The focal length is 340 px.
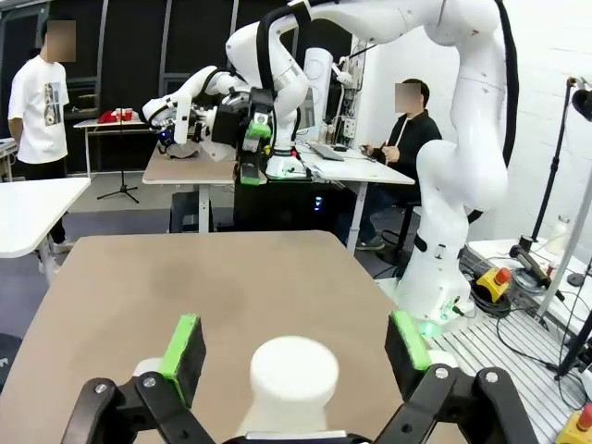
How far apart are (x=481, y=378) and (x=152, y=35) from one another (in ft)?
14.507

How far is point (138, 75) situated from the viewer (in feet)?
11.488

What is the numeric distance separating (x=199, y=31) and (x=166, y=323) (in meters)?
4.154

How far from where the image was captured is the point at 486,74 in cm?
51.1

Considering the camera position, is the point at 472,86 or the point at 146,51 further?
the point at 146,51

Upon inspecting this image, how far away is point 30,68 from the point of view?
4.304 ft

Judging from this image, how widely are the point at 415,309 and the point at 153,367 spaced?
0.708 metres

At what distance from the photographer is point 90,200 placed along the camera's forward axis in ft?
9.988

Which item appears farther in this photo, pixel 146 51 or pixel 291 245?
pixel 146 51

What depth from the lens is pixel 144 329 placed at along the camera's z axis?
16.57 inches

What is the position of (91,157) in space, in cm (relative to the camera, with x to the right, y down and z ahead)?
(-261.4, -90.7, 368.6)

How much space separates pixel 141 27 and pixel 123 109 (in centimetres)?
105.8

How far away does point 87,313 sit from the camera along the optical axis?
1.403 feet

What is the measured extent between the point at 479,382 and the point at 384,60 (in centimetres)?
458.8

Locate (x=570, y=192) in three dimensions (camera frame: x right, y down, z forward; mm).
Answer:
(2031, -261, 1856)

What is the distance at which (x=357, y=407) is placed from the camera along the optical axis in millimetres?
343

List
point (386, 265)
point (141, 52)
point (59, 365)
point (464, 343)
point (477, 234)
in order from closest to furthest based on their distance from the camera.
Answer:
point (59, 365) < point (464, 343) < point (386, 265) < point (477, 234) < point (141, 52)

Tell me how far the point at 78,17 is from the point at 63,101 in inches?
96.33

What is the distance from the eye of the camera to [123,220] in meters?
2.701

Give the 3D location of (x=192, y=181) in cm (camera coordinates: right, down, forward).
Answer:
(-46.2, -21.1, 146.2)

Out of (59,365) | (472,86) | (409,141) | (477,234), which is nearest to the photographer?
(59,365)

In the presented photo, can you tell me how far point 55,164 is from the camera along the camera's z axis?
1689 mm

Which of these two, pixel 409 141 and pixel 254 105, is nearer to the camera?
pixel 254 105
